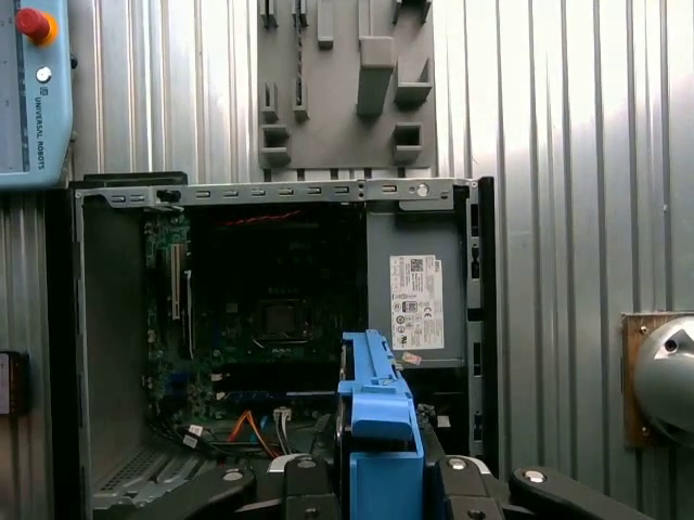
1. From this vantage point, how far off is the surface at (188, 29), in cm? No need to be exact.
51 cm.
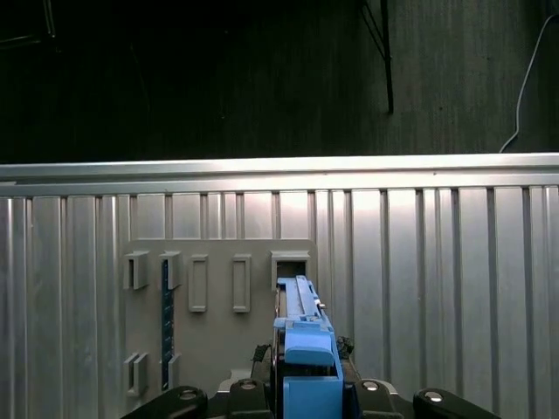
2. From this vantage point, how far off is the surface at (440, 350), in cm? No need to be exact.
38 cm.
